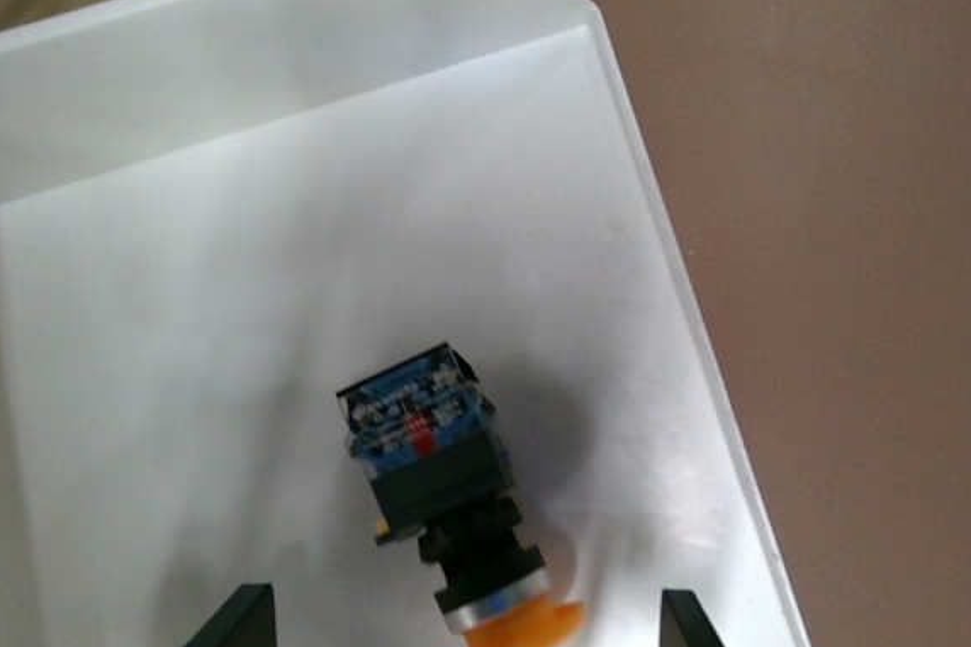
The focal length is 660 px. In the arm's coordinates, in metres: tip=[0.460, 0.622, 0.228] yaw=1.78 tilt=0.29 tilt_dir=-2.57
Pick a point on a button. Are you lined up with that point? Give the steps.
Button: at (449, 496)
Going straight down, the gripper lands at: (473, 605)
Gap right in the picture ≈ -0.006 m
Gap up in the picture ≈ 0.027 m
Picture right, in the arm's axes = (cos(yaw), sin(yaw)) = (cos(1.78), sin(1.78)) = (-0.208, 0.978)
Picture up, in the arm's axes = (-sin(yaw), cos(yaw)) = (-0.978, -0.208)
Move = gap right · picture right + gap up · picture up = -0.006 · (-0.208, 0.978) + 0.027 · (-0.978, -0.208) = (-0.025, -0.011) m
Goal = tip + move = (0.460, 0.622) + (-0.025, -0.011) = (0.435, 0.611) m
Distance to move = √((-0.025)² + (-0.011)²) = 0.027 m
Lined up (within 0.02 m)? 0.027 ≥ 0.02, so no
